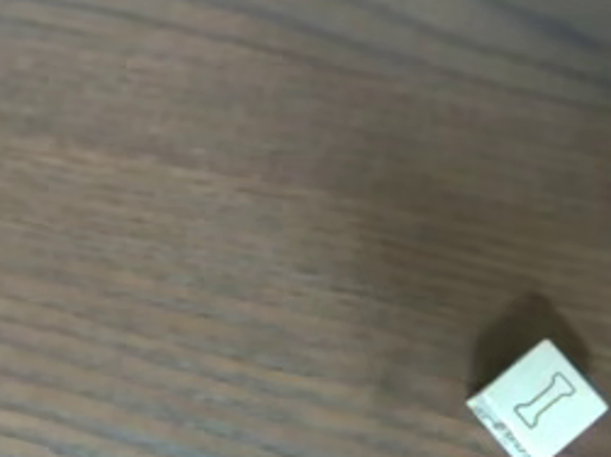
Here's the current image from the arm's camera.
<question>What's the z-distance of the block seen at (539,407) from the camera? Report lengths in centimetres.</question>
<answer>Approx. 25.6 centimetres.</answer>
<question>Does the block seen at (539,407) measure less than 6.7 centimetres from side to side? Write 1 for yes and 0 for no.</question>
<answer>1</answer>
